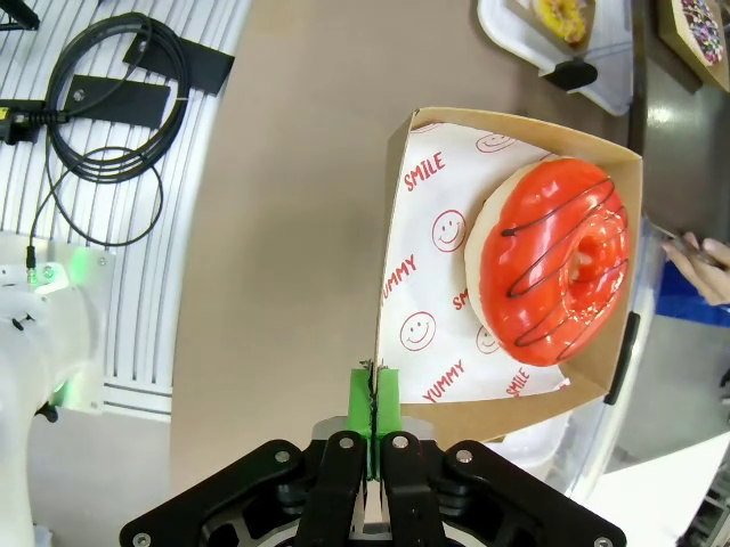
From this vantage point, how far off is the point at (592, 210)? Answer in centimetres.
15 cm.

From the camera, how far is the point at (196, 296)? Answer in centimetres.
40 cm.

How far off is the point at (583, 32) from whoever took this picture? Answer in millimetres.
462 mm.

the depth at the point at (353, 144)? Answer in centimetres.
42 cm.

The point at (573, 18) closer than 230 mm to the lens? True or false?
False.

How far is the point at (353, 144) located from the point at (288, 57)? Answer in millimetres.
118 mm.

